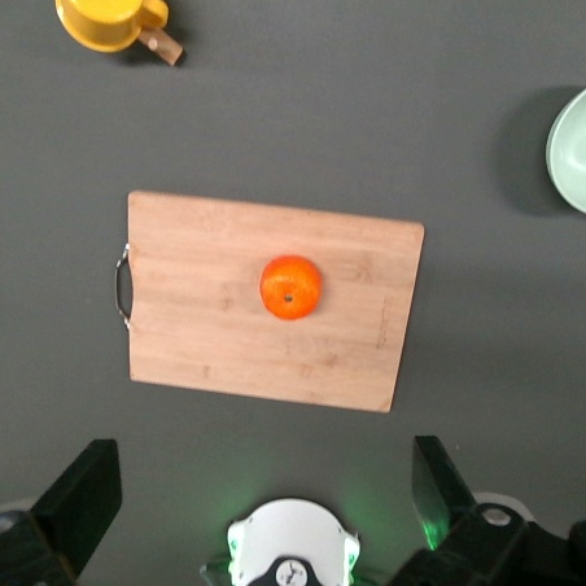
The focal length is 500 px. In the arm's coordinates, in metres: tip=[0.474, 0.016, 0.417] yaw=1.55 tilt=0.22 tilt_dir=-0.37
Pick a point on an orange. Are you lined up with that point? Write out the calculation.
Orange: at (291, 278)
Spot straight below the gripper: (317, 228)
Error right in the image ~ -0.025 m
Error up in the image ~ -0.042 m
Image right, in the arm's axes = (cos(yaw), sin(yaw)) = (cos(1.55), sin(1.55)) = (0.021, 1.000)
Image up, in the arm's axes = (-sin(yaw), cos(yaw)) = (-1.000, 0.021)
Move = error right * image right + error up * image up = -0.025 * (0.021, 1.000) + (-0.042) * (-1.000, 0.021) = (0.041, -0.026) m
Goal = tip + move = (0.474, 0.016) + (0.041, -0.026) = (0.515, -0.010) m
Length of the move = sqrt(0.041**2 + (-0.026)**2) = 0.049 m
Lined up (within 0.02 m)? 0.049 >= 0.02, so no
